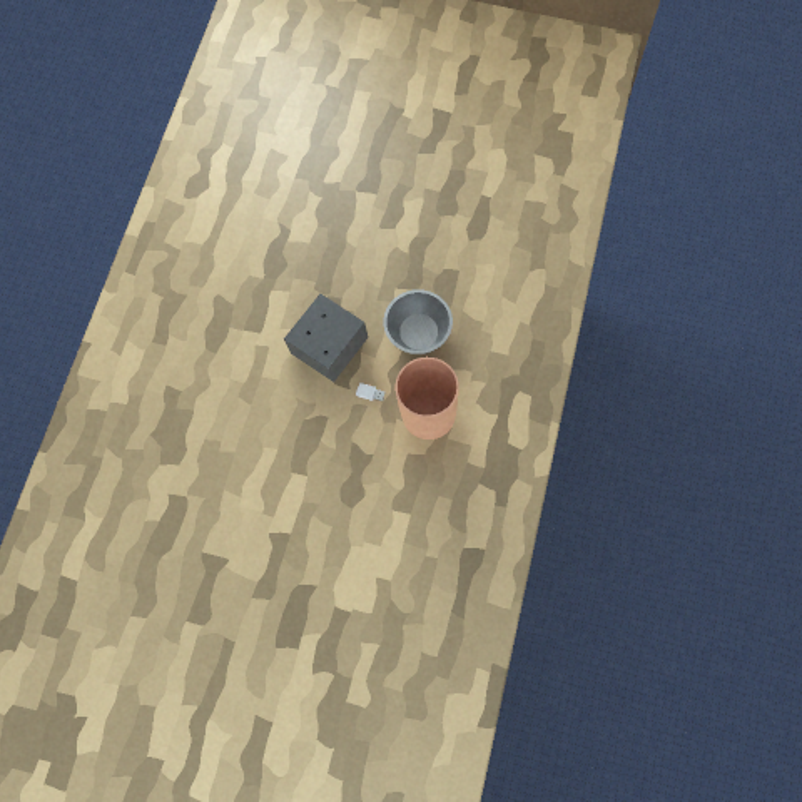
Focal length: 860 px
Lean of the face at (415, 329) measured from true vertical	90°
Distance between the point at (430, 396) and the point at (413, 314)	11.1 cm
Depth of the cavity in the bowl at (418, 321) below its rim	3.3 cm
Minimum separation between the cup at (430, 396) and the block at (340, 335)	8.5 cm
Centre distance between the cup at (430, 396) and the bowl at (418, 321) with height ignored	10.6 cm
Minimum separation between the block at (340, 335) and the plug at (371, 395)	2.9 cm
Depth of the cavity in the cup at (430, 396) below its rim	9.8 cm
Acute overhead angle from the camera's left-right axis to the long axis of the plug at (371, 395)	18°
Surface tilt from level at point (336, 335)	0°
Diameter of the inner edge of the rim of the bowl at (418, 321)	7.6 cm
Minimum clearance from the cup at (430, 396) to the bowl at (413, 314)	3.0 cm
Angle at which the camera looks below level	72°
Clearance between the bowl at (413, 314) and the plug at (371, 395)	5.4 cm
